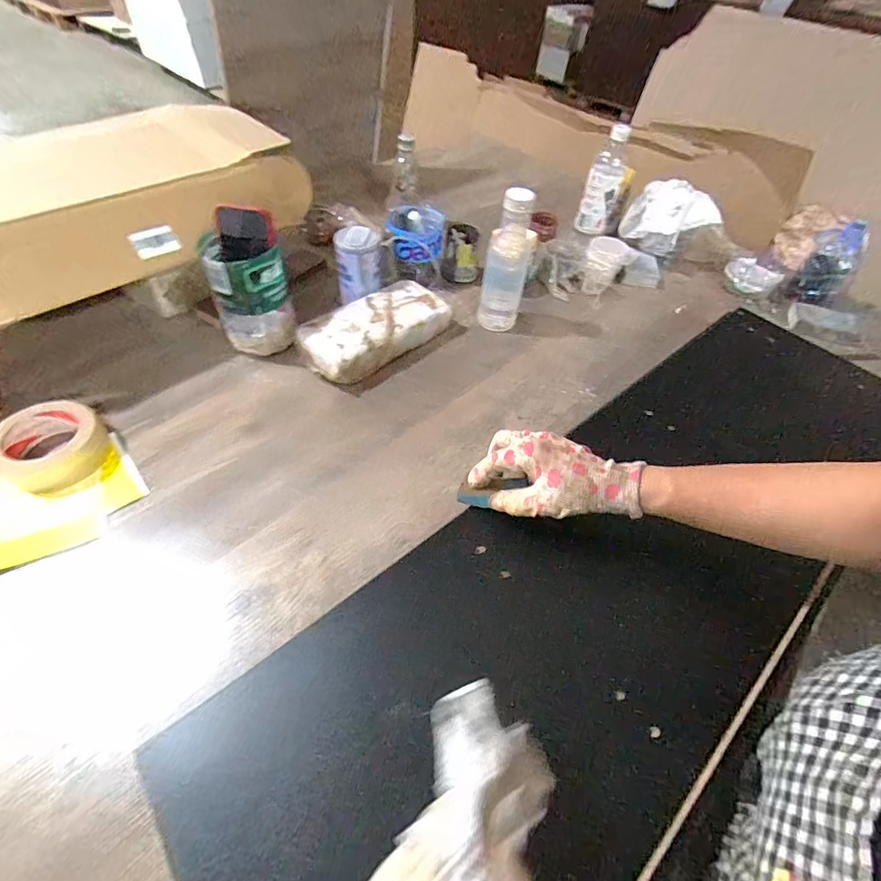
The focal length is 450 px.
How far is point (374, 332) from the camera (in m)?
0.658
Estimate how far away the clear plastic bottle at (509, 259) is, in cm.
69.0
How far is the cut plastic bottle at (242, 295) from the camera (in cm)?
63.5
